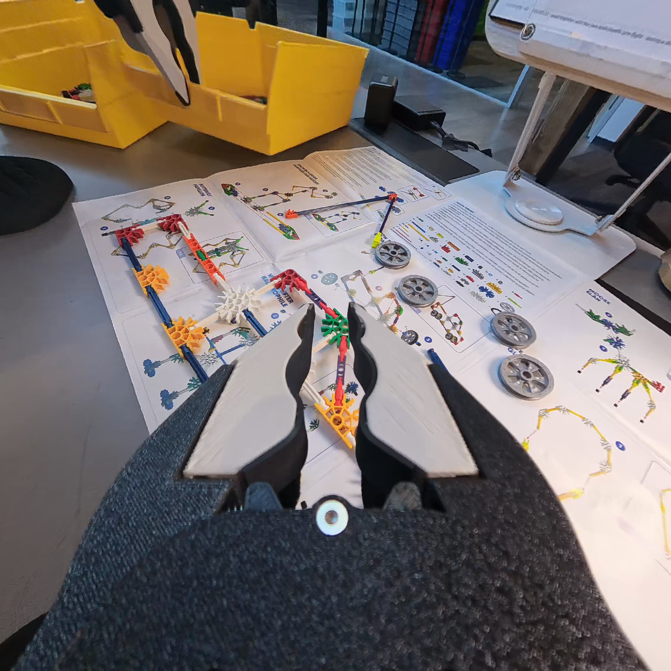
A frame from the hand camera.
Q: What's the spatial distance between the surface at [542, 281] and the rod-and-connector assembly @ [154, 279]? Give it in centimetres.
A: 38.9cm
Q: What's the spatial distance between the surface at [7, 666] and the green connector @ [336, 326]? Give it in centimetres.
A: 22.1cm
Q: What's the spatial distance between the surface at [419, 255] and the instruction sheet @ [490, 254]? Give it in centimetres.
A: 8.9cm
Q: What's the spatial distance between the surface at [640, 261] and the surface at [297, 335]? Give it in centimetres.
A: 47.5cm
